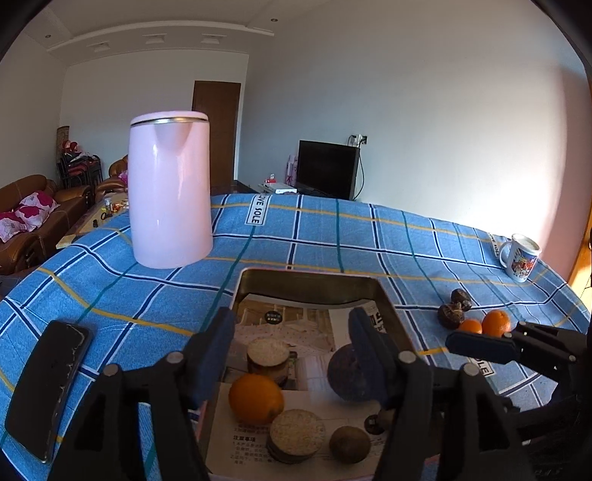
Give the depth of pixel column 192, row 108 relative to the camera.

339 cm

What's the camera's distance to pixel column 111, row 281?

24 cm

Does pixel column 422, row 205 appear closer to the camera than pixel column 280, row 399 in this picture?

No

Is it the case that pixel column 446, row 208 is closer to the camera than pixel column 219, row 161?

Yes

